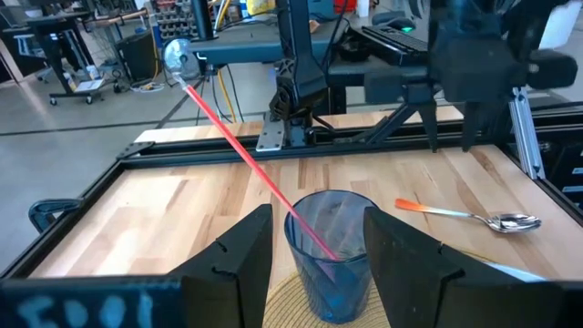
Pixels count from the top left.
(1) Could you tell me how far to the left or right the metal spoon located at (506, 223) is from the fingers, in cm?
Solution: 25.9 cm to the right
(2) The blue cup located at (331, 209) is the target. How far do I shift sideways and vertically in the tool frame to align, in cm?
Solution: 2.7 cm to the right, then 8.8 cm down
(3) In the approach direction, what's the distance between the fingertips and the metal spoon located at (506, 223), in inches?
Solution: 9.0 in
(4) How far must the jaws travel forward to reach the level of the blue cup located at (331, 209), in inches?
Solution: 6.8 in
